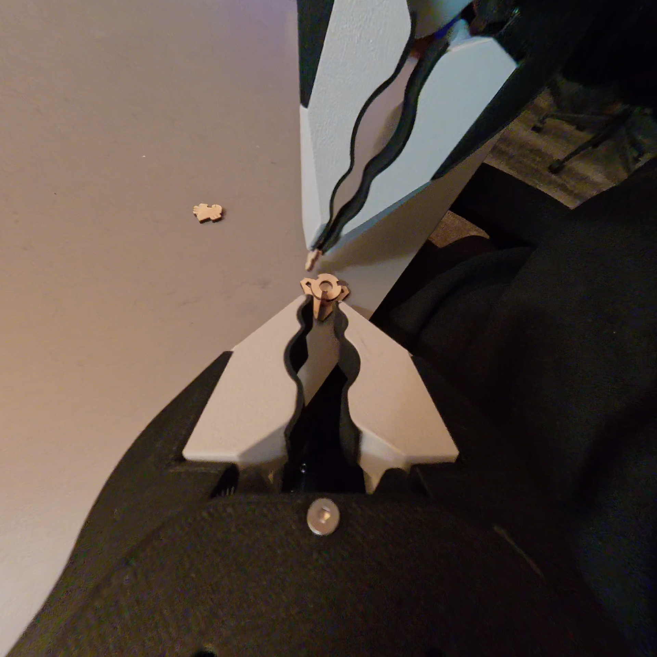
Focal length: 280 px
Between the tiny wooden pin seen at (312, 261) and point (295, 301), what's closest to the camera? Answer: point (295, 301)
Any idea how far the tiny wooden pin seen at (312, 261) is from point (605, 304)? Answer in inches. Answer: 5.4
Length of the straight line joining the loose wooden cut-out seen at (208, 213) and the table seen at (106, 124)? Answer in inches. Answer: 4.3
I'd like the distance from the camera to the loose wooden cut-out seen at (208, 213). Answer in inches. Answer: 6.9
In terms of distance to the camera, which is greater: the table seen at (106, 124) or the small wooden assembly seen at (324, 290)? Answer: table
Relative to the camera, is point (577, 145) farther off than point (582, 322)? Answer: yes
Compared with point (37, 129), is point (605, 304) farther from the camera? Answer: no
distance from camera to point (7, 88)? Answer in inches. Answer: 7.6
